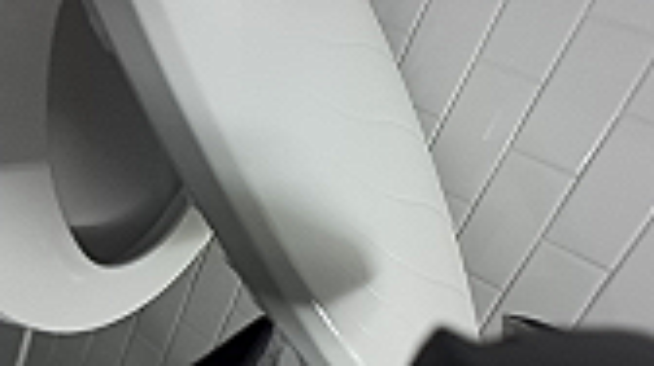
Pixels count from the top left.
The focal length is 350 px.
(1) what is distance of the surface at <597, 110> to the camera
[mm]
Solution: About 372 mm
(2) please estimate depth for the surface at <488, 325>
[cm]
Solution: About 42.3 cm
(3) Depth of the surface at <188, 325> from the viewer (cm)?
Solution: About 55.2 cm
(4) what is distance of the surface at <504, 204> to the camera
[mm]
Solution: About 408 mm
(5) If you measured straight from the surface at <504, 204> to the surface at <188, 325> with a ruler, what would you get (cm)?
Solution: About 49.0 cm
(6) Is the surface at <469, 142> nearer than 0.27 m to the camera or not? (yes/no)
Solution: No
